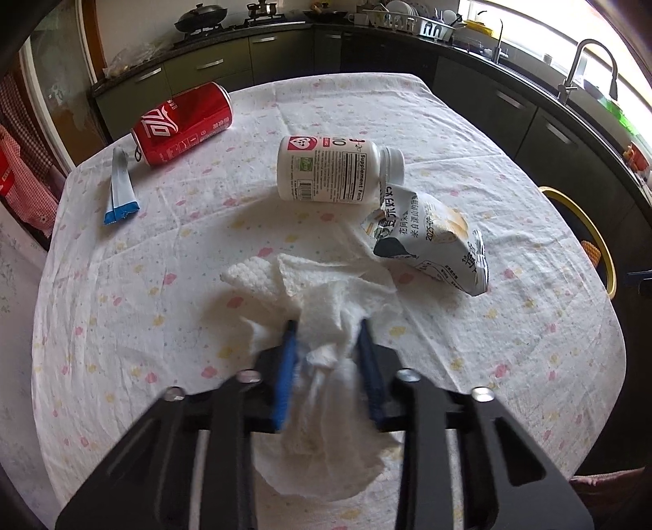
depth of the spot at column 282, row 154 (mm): 145
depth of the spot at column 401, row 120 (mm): 269
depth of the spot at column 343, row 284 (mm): 125
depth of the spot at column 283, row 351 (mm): 97
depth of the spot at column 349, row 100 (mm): 296
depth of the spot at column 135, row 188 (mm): 201
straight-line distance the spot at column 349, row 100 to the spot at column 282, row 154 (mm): 233
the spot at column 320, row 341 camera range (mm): 112
